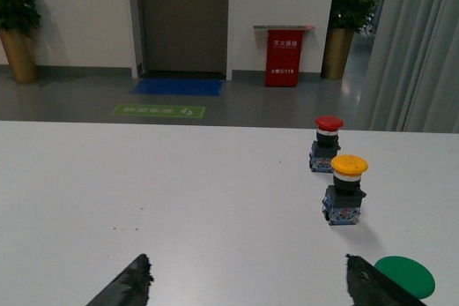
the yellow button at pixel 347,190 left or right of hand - right
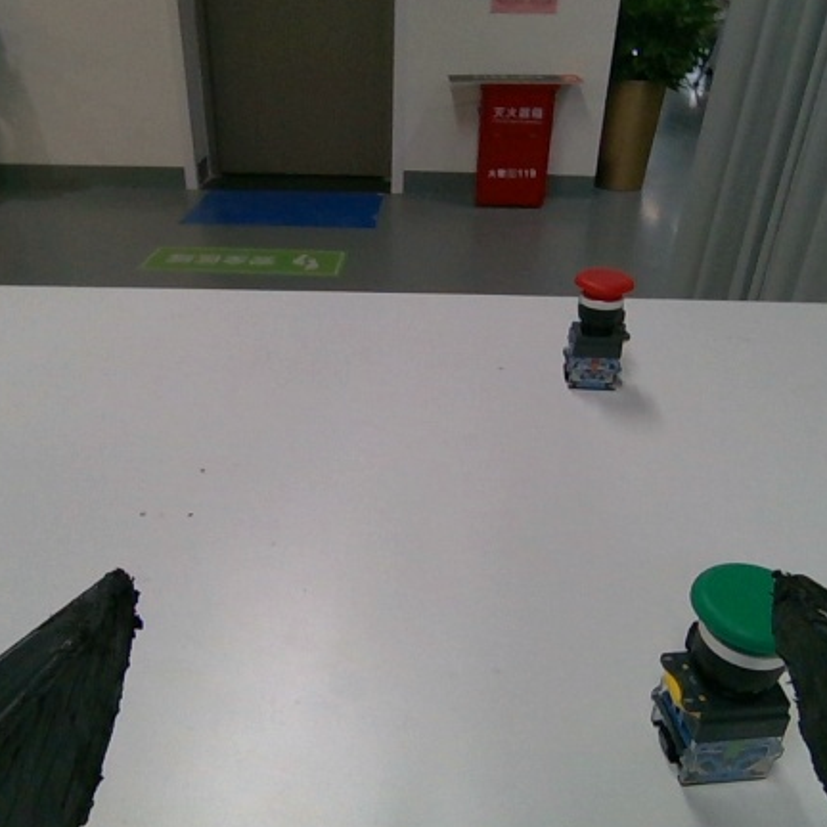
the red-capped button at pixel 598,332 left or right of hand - right
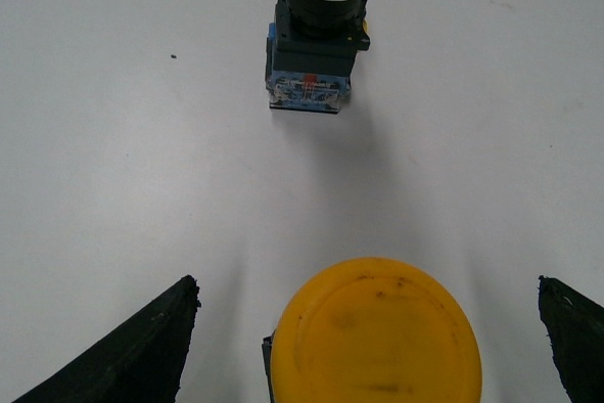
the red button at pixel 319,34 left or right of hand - left
